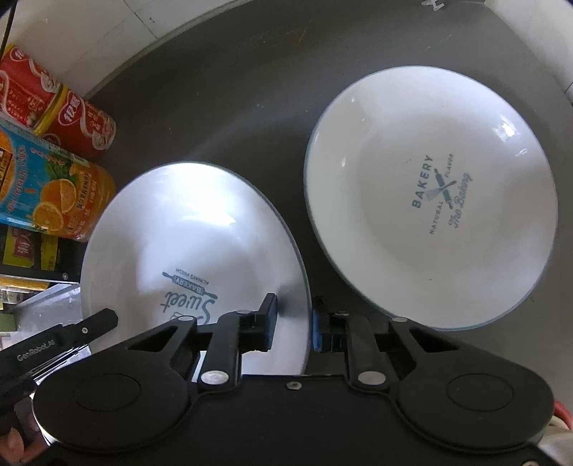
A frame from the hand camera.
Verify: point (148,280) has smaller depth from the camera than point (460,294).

Nope.

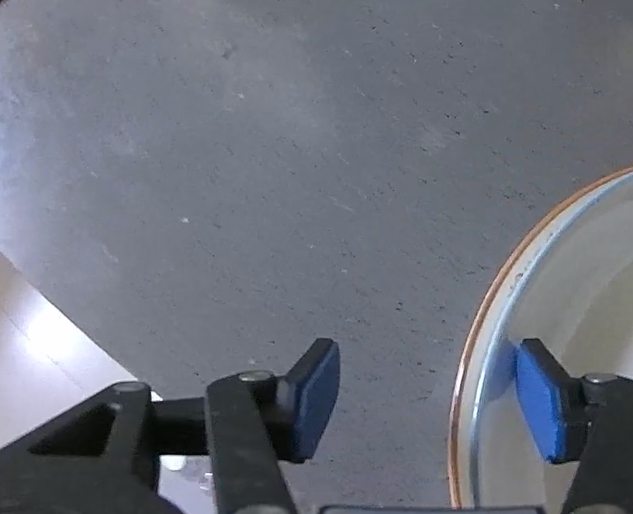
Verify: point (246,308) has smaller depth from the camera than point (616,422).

Nope.

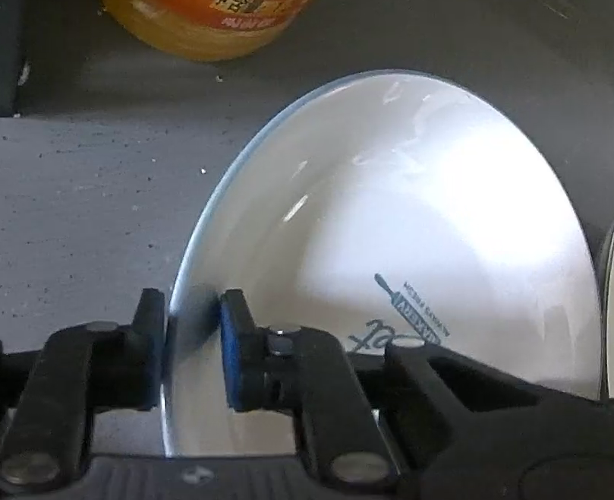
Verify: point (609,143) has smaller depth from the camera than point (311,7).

Nope.

